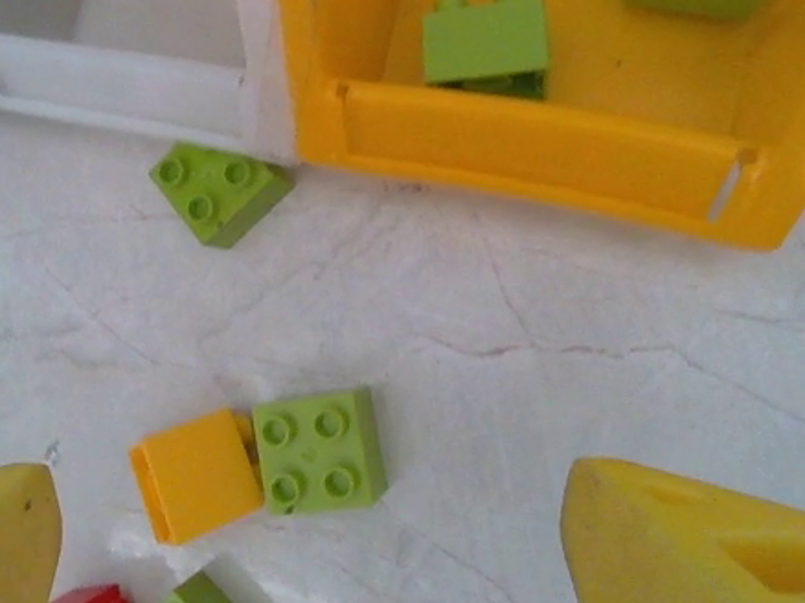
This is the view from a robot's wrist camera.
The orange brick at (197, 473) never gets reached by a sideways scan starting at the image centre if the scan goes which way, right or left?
right

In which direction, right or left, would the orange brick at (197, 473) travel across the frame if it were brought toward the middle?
right

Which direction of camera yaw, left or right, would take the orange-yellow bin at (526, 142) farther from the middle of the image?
left

